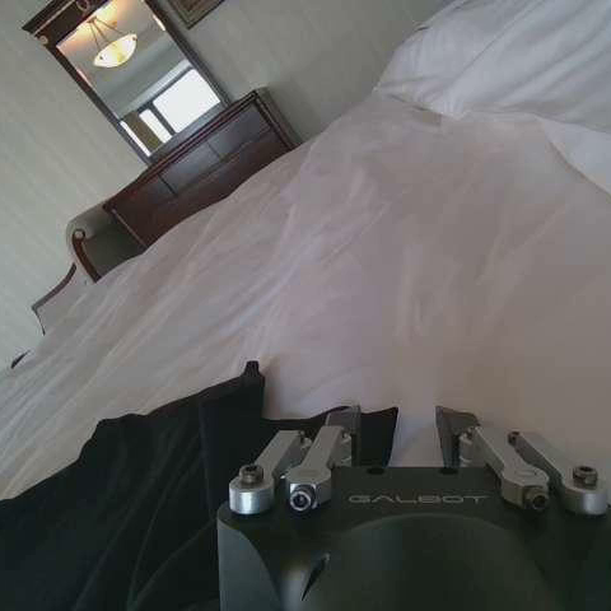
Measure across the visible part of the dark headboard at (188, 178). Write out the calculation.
True size ≈ 111.6 cm
Edges: (124, 225), (279, 113)
Apparent size = √((279 − 124)² + (225 − 113)²) = 191 px
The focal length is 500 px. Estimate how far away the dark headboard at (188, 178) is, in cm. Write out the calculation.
Depth = focal length × true size ÷ apparent size = 500 × 111.6 ÷ 191 = 292.1 cm
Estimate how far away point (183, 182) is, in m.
2.828
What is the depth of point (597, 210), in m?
0.255
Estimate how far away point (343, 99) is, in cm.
312.5
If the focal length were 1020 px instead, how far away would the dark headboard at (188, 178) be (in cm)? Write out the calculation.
Depth = focal length × true size ÷ apparent size = 1020 × 111.6 ÷ 191 = 596.0 cm
